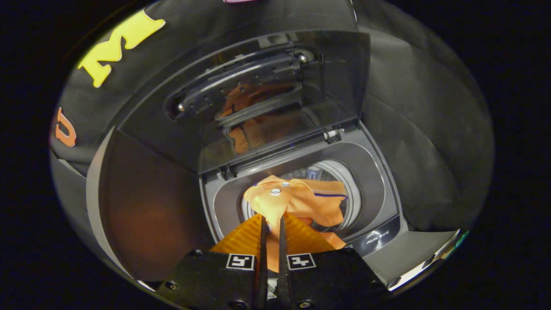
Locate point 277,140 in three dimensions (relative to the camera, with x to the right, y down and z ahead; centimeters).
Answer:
(0.3, -2.8, 24.9)

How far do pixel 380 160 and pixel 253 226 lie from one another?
0.24 m

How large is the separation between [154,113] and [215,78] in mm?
95

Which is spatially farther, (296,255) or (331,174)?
(331,174)

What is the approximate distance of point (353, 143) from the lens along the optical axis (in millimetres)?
248

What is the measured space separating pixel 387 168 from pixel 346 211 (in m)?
0.12

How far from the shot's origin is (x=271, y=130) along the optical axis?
0.23m

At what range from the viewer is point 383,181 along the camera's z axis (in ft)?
0.69

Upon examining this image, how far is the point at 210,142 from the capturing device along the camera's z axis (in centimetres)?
20.9

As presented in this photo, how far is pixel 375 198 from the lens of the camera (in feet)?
0.71

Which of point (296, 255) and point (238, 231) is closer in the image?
point (296, 255)

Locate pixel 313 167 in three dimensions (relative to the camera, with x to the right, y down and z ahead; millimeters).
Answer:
(77, 28, 299)

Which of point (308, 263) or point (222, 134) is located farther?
point (222, 134)

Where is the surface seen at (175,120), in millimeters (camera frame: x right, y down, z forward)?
(-126, -50, 155)

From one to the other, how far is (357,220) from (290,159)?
0.609ft

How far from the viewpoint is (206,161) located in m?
0.24

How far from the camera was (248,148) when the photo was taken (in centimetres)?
24.4

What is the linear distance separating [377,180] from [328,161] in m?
0.11

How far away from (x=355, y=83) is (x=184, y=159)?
0.996ft

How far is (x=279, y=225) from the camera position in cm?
11.7

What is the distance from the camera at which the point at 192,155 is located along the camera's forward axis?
0.22m

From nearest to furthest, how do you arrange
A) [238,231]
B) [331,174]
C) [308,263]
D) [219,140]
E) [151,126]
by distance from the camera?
[308,263] → [238,231] → [151,126] → [219,140] → [331,174]

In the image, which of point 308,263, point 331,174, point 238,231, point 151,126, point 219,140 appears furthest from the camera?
point 331,174
